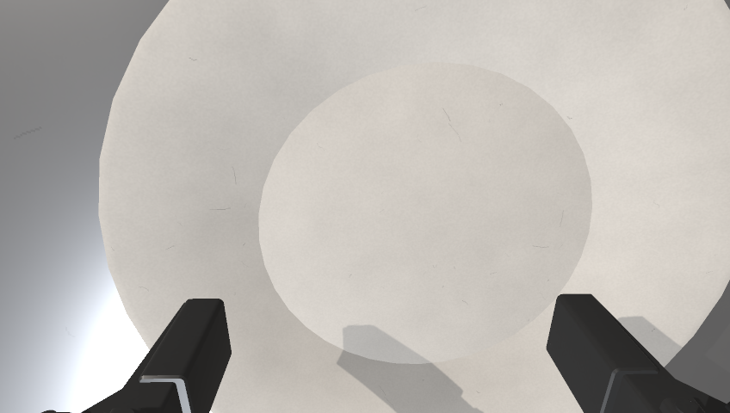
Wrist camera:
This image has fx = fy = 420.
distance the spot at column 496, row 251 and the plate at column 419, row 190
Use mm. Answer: 39 millimetres.
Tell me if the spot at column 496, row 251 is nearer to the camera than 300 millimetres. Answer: Yes.
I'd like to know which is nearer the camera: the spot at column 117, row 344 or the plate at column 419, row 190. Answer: The plate at column 419, row 190.
